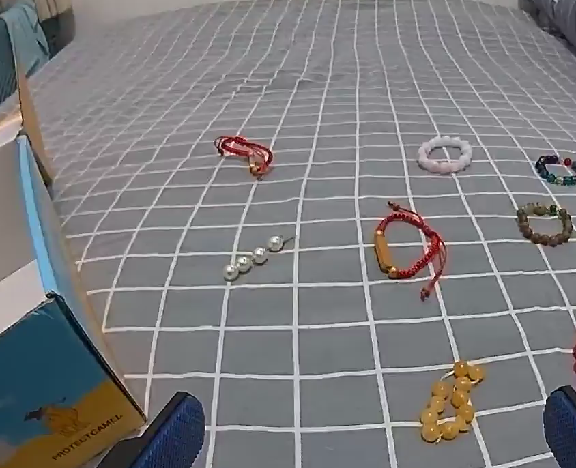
Point column 293, row 7 to point column 234, row 132, how far?
(A) 71.0 cm (B) 125.0 cm
A
What distance is there between point column 469, row 53 and point column 184, row 196?
(A) 71.2 cm (B) 47.0 cm
A
Pick the farther one: point column 234, row 132 or point column 241, row 95.
(A) point column 234, row 132 (B) point column 241, row 95
B
Need depth of point column 469, row 53 from the camera.
(A) 79.4 cm (B) 153.4 cm
A
What's the camera depth reading for point column 208, row 453?
(A) 20.5 cm (B) 10.1 cm (C) 5.0 cm (D) 41.4 cm
A
is point column 184, row 196 nearer to camera compared to point column 293, row 7
(A) Yes (B) No
A
depth from camera for point column 473, row 456
(A) 9.4 cm (B) 2.6 cm (C) 4.9 cm (D) 18.0 cm
D
Calculate the distance from point column 473, row 456 to point column 208, row 453.
(A) 6.7 cm (B) 14.4 cm
B
